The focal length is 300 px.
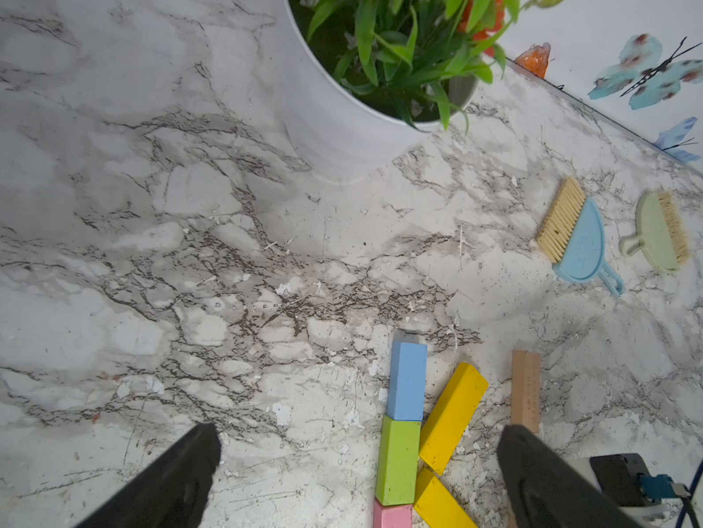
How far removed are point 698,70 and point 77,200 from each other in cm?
69.9

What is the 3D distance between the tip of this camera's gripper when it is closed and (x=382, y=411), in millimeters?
179

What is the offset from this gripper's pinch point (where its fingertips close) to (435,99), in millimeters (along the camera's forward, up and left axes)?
(64, 134, -43)

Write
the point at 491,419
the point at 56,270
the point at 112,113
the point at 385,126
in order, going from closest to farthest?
the point at 385,126 < the point at 56,270 < the point at 112,113 < the point at 491,419

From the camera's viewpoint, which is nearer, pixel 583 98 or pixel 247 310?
pixel 247 310

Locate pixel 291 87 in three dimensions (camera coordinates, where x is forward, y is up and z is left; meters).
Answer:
(0.180, 0.099, 0.036)

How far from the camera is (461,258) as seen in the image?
1.013 feet

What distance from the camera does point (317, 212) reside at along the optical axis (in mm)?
259

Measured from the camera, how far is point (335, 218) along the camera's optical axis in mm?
264

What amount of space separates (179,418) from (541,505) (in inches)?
8.53

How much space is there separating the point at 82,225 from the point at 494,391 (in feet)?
1.22

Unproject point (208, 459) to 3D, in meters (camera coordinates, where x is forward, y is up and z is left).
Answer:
(0.090, -0.056, 0.044)

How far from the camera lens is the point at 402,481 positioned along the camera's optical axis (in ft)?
0.79

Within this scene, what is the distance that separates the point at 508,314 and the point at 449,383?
105 mm

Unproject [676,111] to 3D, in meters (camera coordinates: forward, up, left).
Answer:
(0.450, 0.220, -0.501)

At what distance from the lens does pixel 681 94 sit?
422mm

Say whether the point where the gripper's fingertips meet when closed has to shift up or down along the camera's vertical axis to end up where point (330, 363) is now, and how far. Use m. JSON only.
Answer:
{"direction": "down", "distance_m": 0.026}

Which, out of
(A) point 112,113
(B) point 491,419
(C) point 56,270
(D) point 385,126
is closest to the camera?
(D) point 385,126

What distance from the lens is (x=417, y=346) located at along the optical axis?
0.855 feet

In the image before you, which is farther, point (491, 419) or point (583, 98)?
point (583, 98)

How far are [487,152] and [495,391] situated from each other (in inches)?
9.76

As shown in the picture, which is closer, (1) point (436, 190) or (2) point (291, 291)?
(2) point (291, 291)

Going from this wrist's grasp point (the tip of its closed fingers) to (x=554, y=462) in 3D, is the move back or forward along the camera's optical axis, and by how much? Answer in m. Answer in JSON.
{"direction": "back", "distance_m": 0.023}

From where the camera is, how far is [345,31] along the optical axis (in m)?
0.15

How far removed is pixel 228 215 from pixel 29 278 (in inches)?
4.79

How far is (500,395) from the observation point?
1.000 feet

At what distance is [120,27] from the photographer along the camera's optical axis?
0.22 metres
